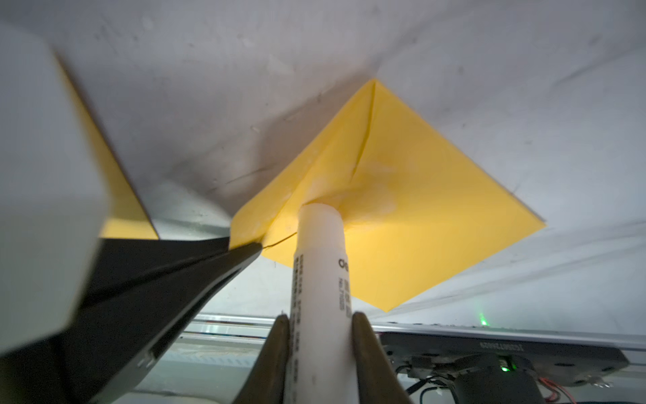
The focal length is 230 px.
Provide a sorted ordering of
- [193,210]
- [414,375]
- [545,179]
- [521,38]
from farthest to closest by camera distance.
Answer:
[414,375] > [193,210] > [545,179] > [521,38]

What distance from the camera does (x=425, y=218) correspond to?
115 mm

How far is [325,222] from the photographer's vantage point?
10.3 centimetres

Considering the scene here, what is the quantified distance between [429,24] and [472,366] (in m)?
0.227

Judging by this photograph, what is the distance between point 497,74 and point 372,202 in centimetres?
6.3

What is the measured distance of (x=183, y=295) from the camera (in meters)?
0.092

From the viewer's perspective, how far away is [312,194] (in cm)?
10.9

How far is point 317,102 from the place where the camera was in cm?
8.4

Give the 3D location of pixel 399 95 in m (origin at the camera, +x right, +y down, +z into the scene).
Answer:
(0.029, -0.034, 0.080)

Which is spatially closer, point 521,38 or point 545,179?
point 521,38

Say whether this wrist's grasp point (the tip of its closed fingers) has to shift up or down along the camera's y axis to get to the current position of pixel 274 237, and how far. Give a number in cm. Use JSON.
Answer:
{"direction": "up", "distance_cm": 2.9}

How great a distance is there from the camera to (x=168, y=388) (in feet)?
1.306

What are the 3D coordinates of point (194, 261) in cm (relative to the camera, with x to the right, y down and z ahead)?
(-5.6, 2.7, 10.2)

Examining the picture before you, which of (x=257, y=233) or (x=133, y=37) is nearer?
(x=133, y=37)

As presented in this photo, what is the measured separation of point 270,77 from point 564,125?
0.107 metres

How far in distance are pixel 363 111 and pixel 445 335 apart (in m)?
0.206

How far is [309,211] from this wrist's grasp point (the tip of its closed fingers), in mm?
47

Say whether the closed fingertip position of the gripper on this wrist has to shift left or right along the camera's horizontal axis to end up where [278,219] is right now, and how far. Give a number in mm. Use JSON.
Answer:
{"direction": "left", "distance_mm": 22}

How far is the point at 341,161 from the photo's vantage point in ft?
0.319

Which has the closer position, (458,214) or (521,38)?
(521,38)

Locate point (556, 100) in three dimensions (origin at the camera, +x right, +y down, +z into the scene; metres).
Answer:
(0.082, -0.031, 0.077)

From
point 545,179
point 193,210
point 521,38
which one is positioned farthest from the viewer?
point 193,210

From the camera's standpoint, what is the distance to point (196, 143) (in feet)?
0.324

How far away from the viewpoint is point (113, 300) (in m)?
0.074

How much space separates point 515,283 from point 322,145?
150mm

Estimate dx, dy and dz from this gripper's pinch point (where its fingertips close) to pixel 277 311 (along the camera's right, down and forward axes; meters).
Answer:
(-0.036, 0.040, 0.097)

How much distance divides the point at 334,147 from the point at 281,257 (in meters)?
0.080
